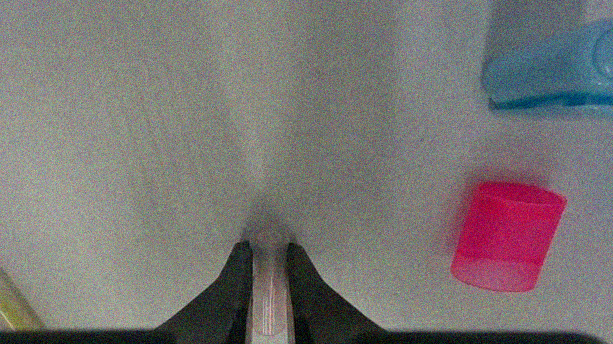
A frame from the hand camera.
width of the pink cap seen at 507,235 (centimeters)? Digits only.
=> 2.6
